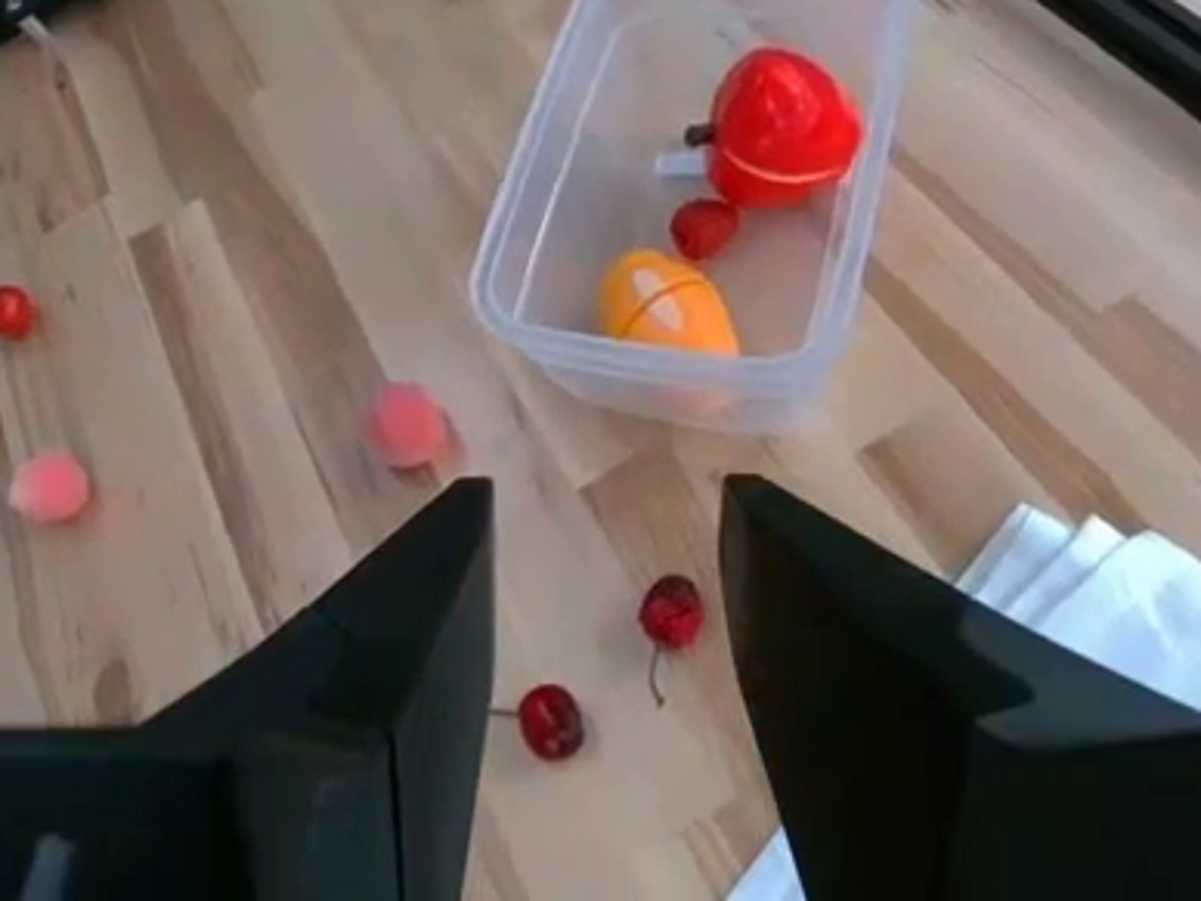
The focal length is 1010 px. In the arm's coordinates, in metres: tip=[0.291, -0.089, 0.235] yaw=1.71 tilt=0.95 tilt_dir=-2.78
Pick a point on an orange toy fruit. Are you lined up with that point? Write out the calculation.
Orange toy fruit: at (667, 311)
Where the gripper would land if lowered vertically: (795, 814)
Gap right in the picture ≈ -0.020 m
Gap up in the picture ≈ 0.160 m
Picture right, in the arm's axes = (cos(yaw), sin(yaw)) = (cos(1.71), sin(1.71)) = (-0.139, 0.990)
Picture up, in the arm's axes = (-sin(yaw), cos(yaw)) = (-0.990, -0.139)
Move = gap right · picture right + gap up · picture up = -0.020 · (-0.139, 0.990) + 0.160 · (-0.990, -0.139) = (-0.156, -0.042) m
Goal = tip + move = (0.291, -0.089) + (-0.156, -0.042) = (0.135, -0.131) m
Length of the move = √((-0.156)² + (-0.042)²) = 0.162 m
Lined up (within 0.02 m)? 0.162 ≥ 0.02, so no
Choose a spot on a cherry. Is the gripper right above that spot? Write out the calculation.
Cherry: at (673, 605)
Where the gripper would land if lowered vertically: (795, 814)
Gap right in the picture ≈ -0.030 m
Gap up in the picture ≈ 0.064 m
Picture right, in the arm's axes = (cos(yaw), sin(yaw)) = (cos(1.71), sin(1.71)) = (-0.139, 0.990)
Picture up, in the arm's axes = (-sin(yaw), cos(yaw)) = (-0.990, -0.139)
Move = gap right · picture right + gap up · picture up = -0.030 · (-0.139, 0.990) + 0.064 · (-0.990, -0.139) = (-0.059, -0.039) m
Goal = tip + move = (0.291, -0.089) + (-0.059, -0.039) = (0.232, -0.128) m
Length of the move = √((-0.059)² + (-0.039)²) = 0.071 m
Lined up (within 0.02 m)? 0.071 ≥ 0.02, so no
